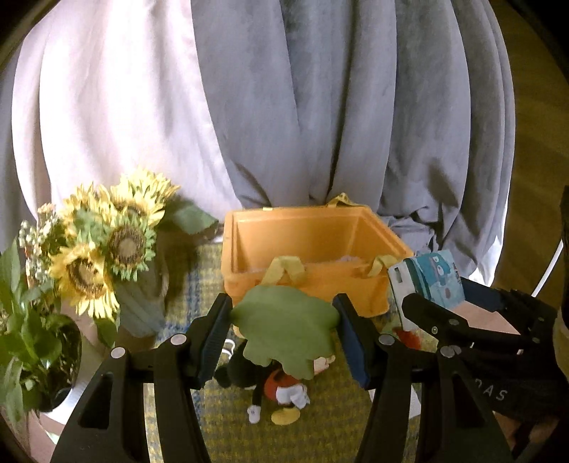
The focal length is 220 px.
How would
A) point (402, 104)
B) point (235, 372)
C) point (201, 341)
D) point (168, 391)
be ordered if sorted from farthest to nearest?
point (402, 104) → point (235, 372) → point (201, 341) → point (168, 391)

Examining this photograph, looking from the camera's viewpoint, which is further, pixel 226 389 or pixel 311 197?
pixel 311 197

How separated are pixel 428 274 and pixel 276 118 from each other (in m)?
0.298

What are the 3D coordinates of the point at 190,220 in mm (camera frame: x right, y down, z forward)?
(-155, -35, 347)

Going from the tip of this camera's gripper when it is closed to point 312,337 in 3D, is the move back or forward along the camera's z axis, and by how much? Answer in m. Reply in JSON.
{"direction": "back", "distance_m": 0.035}

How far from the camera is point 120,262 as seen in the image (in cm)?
18.4

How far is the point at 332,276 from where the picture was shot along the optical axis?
292 millimetres

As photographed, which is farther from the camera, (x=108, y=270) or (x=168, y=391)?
(x=108, y=270)

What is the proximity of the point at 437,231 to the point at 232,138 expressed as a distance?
1.803 ft

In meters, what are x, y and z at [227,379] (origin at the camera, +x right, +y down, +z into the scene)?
(-0.078, 0.196, 0.259)

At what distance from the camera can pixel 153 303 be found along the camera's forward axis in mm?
295

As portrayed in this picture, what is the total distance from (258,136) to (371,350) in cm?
33.8

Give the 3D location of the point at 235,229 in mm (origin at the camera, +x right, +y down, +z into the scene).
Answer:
(-81, -21, 380)

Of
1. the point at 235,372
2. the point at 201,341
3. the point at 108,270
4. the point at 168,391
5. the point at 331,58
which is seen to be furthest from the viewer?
the point at 331,58

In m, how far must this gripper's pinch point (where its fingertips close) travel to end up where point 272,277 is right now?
0.130

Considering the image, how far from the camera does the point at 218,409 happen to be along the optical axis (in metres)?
0.227

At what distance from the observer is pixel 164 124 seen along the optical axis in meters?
0.283

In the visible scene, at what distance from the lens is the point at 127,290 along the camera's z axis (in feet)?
0.784

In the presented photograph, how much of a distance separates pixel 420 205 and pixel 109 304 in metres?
0.630

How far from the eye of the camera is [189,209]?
14.18 inches

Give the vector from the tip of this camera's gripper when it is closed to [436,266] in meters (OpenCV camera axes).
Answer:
(0.120, -0.015, 0.007)

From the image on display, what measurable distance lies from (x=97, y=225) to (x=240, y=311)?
0.672 ft

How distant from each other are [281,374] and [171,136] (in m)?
0.388

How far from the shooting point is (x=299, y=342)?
0.311 feet

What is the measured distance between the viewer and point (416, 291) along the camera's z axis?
128 mm

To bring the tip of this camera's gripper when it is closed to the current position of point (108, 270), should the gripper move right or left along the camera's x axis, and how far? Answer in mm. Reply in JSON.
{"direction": "left", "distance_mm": 175}

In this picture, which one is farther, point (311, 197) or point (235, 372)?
point (311, 197)
